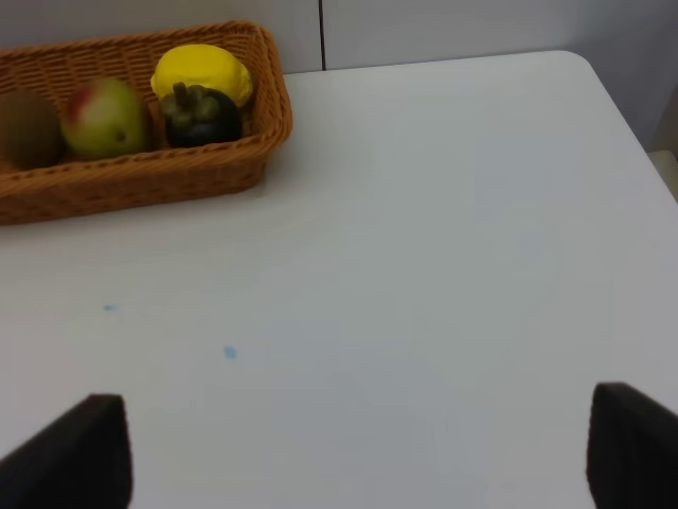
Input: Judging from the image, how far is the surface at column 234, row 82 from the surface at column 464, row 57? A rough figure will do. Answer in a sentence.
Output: My estimate is 10 inches.
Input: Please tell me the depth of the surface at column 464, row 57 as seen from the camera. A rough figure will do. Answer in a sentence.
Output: Its depth is about 26 inches.
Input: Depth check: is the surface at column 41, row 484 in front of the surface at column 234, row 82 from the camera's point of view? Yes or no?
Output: yes
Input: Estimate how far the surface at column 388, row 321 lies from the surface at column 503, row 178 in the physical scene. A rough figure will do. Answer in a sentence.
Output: That's roughly 7 inches.
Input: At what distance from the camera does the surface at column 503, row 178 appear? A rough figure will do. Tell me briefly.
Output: Depth: 21 inches.
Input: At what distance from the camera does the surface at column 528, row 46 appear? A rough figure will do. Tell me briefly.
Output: Somewhere near 26 inches.
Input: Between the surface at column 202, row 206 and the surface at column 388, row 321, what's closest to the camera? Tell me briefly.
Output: The surface at column 388, row 321.
